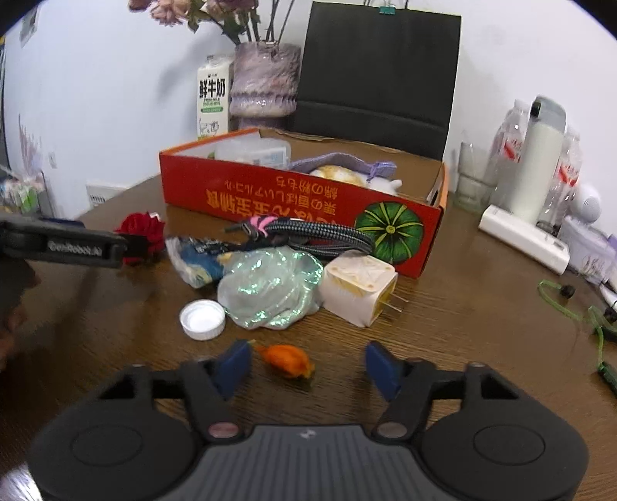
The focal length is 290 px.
- what is distance of the spot at (246,418) to the camera
Give it in centimetres. Leave out the unit.
= 13.6
- what is distance of the spot at (384,41) to the camera
Give it in centimetres. Leave out the unit.
= 32.6
- what is distance of the spot at (299,227) to the camera
Give it in centimetres. Leave out the unit.
= 18.6
- what is distance of the spot at (181,181) to the camera
Give it in centimetres. Leave out the unit.
= 30.4
- what is distance of the spot at (488,431) to the camera
Give it in centimetres. Leave out the unit.
= 4.8
